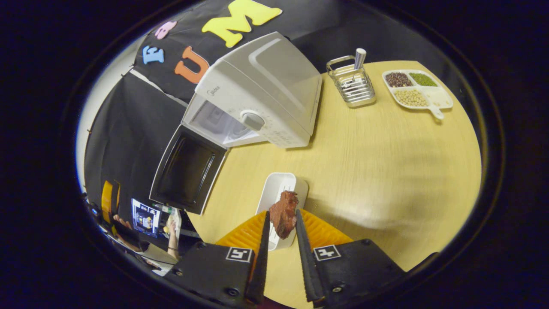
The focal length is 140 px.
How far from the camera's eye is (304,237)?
86 millimetres

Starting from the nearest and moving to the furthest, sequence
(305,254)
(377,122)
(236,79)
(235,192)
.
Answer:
(305,254) < (236,79) < (377,122) < (235,192)

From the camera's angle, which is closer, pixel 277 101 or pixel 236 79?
pixel 236 79

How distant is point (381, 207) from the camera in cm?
13.9

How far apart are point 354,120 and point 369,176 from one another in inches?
5.09

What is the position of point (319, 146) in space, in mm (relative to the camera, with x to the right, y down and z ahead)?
(88, -25, 267)

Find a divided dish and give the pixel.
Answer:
(418, 87)

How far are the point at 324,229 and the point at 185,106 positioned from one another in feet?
3.89

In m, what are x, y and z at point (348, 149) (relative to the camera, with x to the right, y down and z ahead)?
(0.128, -0.016, 0.219)

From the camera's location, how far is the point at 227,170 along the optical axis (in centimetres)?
50.4

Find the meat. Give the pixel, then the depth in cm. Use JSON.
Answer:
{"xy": [284, 214], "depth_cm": 13.2}

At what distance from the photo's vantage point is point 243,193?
0.37 meters

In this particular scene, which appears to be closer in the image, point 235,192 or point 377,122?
point 377,122

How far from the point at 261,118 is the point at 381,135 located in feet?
0.68

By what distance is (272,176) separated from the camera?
260 millimetres

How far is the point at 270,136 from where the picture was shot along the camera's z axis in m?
0.27

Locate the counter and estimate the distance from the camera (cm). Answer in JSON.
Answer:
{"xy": [386, 163], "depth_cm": 16.1}

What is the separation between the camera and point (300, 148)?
0.30 meters

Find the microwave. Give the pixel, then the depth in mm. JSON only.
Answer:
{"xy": [262, 86], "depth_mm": 183}

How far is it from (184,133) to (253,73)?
43.6 cm

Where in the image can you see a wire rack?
[351, 81]

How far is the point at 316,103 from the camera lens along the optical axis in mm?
293
